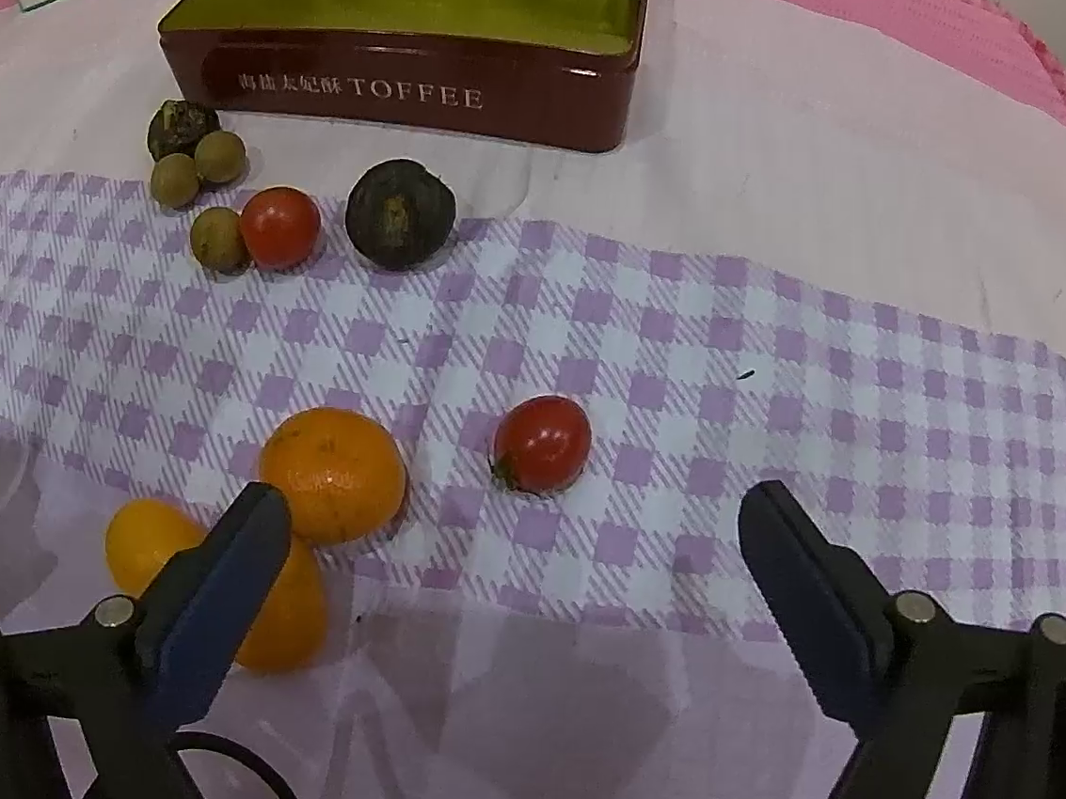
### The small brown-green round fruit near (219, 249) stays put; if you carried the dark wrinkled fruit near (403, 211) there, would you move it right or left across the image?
left

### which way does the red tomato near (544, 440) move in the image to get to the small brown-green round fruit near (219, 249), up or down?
up

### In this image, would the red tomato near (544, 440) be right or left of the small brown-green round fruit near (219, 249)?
right

